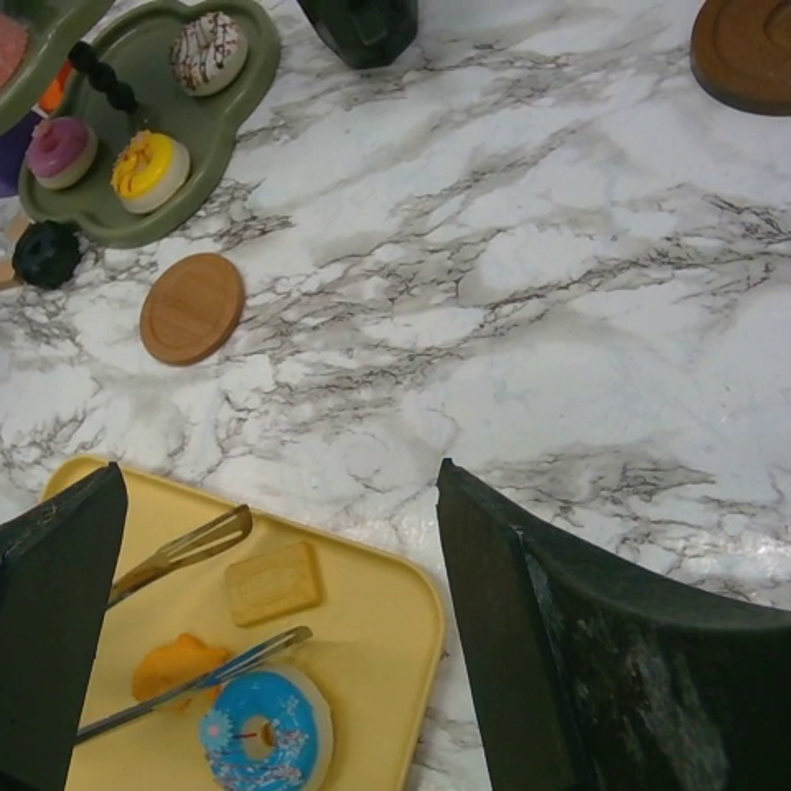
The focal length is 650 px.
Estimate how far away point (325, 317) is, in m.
0.43
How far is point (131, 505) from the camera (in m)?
0.45
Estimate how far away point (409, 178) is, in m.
0.44
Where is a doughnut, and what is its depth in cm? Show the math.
Pixel: (266, 734)
Edge pixels: (201, 729), (332, 729)
Span in the image = 332 - 201 = 131 px
True span: about 6.7 cm
Distance = focal length * true span / span in the image = 650 * 6.7 / 131 = 33.2 cm
